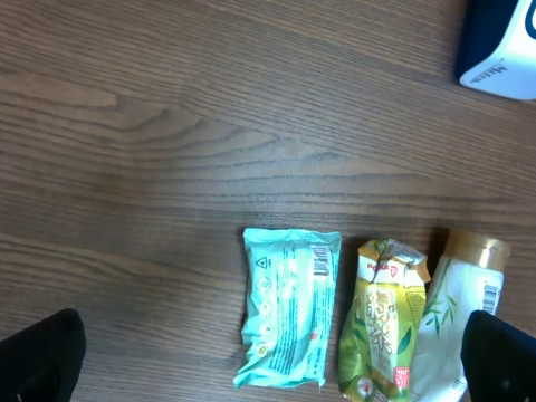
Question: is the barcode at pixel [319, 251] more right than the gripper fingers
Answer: Yes

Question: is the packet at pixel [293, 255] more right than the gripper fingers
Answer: Yes

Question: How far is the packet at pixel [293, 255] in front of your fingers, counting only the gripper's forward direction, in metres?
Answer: The axial distance from the jaws to the packet at pixel [293, 255] is 0.170 metres.

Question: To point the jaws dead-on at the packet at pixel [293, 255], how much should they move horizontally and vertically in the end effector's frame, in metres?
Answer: The in-plane displacement from the gripper axis to the packet at pixel [293, 255] amounts to 0.019 metres to the right and 0.093 metres down.

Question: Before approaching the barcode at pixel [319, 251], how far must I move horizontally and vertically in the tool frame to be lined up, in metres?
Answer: To center the barcode at pixel [319, 251] on the tool axis, the gripper moves 0.042 metres to the right and 0.094 metres down.

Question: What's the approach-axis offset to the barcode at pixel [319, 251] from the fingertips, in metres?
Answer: In the pointing direction, the distance still to close between the jaws and the barcode at pixel [319, 251] is 0.177 metres.

